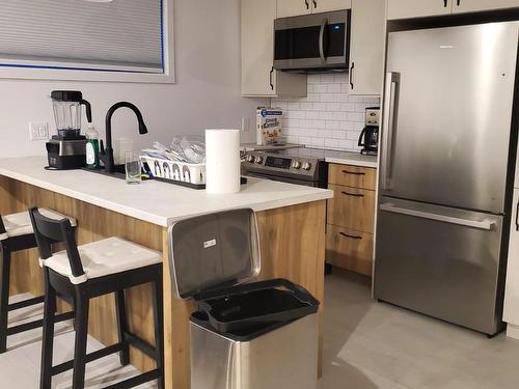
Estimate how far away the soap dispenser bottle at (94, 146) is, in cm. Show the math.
Endpoints: (91, 123), (92, 168)
Physical size ~ 25.3 cm
Size in pixels = sqrt((92 - 91)**2 + (168 - 123)**2) = 45 px
Focal length ~ 530 px
Depth = focal length * physical size / size in pixels = 530 * 25.3 / 45 = 298.0 cm
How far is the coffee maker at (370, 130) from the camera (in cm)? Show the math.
Endpoints: (370, 106), (367, 154)
Physical size ~ 36.4 cm
Size in pixels = sqrt((370 - 367)**2 + (154 - 106)**2) = 48 px
Depth = focal length * physical size / size in pixels = 530 * 36.4 / 48 = 401.9 cm
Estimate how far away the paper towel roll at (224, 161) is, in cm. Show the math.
Endpoints: (222, 129), (222, 194)
Physical size ~ 27.9 cm
Size in pixels = 194 - 129 = 65 px
Depth = focal length * physical size / size in pixels = 530 * 27.9 / 65 = 227.5 cm
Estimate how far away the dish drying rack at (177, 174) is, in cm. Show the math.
Endpoints: (142, 167), (205, 176)
Physical size ~ 30.6 cm
Size in pixels = sqrt((205 - 142)**2 + (176 - 167)**2) = 64 px
Depth = focal length * physical size / size in pixels = 530 * 30.6 / 64 = 253.4 cm
